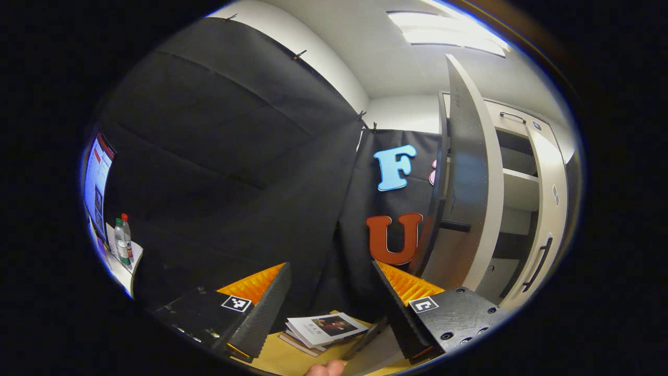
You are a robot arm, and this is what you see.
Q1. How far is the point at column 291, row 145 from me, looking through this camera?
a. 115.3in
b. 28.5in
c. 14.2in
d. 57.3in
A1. b

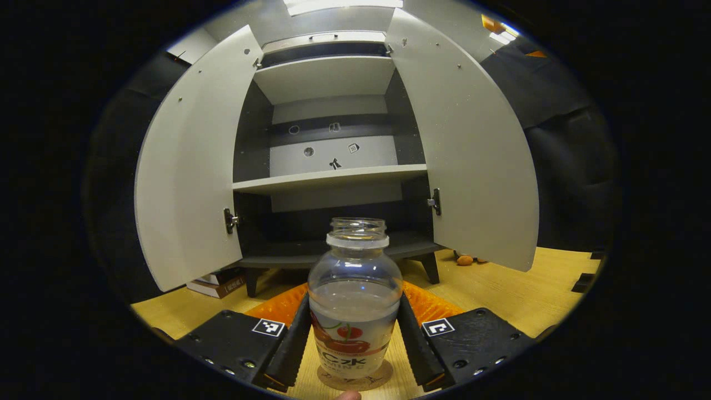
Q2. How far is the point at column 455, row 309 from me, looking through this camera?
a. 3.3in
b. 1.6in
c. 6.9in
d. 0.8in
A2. a

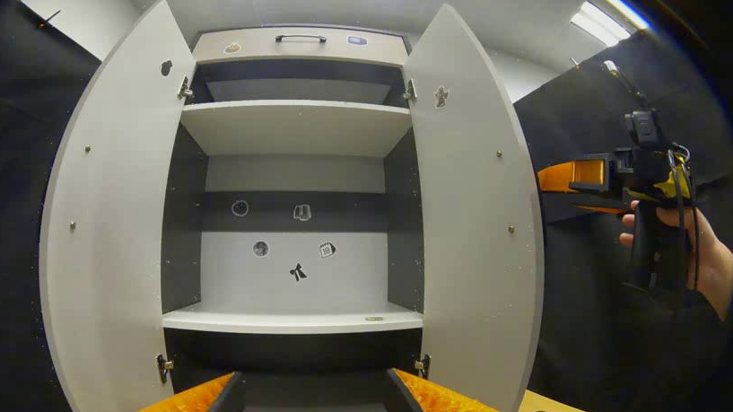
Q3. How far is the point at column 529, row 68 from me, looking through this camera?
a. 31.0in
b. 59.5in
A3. b

